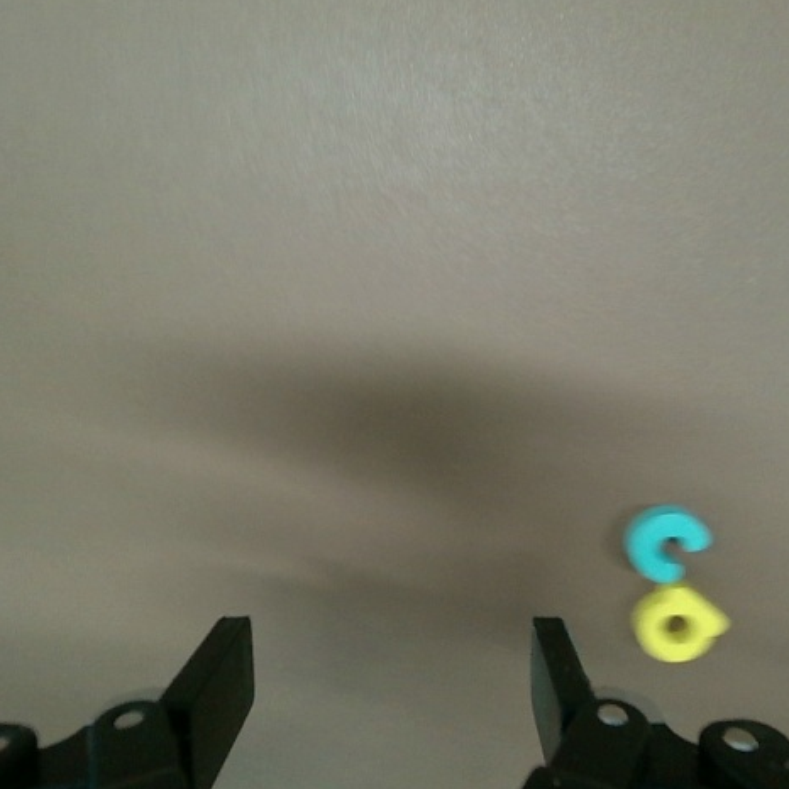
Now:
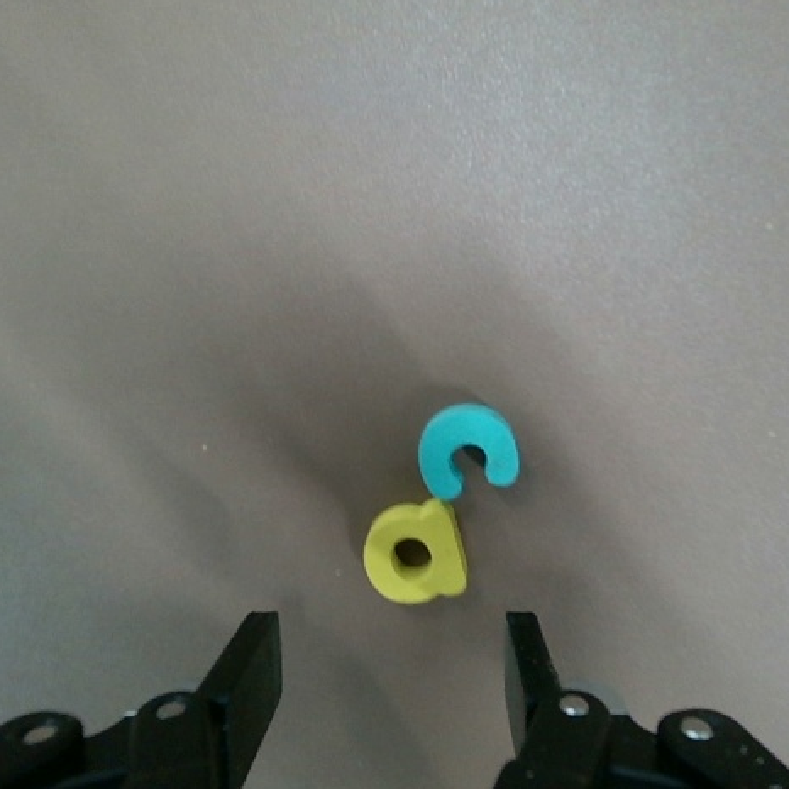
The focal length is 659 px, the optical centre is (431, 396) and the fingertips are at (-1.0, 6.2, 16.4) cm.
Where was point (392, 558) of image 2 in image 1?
[661, 635]
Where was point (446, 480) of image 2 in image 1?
[662, 566]
